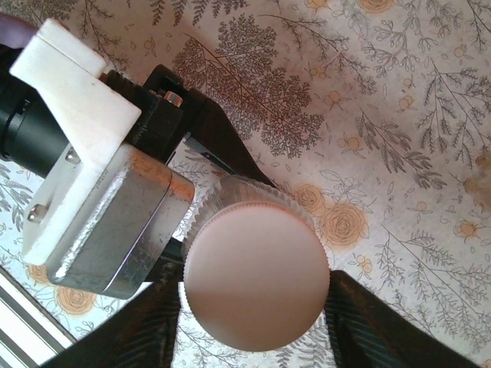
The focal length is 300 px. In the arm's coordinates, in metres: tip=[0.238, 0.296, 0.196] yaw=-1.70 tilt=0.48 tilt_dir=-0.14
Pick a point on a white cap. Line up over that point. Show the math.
White cap: at (257, 284)
Going straight down, the gripper lands at: (252, 286)
Error right in the picture ≈ 0.002 m
Error up in the picture ≈ 0.003 m
Picture right, in the arm's axes = (cos(yaw), sin(yaw)) = (cos(-1.70), sin(-1.70)) = (-0.129, -0.992)
Picture up, in the arm's axes = (-sin(yaw), cos(yaw)) = (0.992, -0.129)
Move = error right × picture right + error up × picture up = 0.002 × (-0.129, -0.992) + 0.003 × (0.992, -0.129) = (0.003, -0.002) m
New position = tip + move = (0.238, 0.296) + (0.003, -0.002) = (0.241, 0.294) m
Distance to move = √(0.003² + (-0.002)²) = 0.004 m
Already lined up (within 0.02 m)? 0.004 < 0.02, so yes
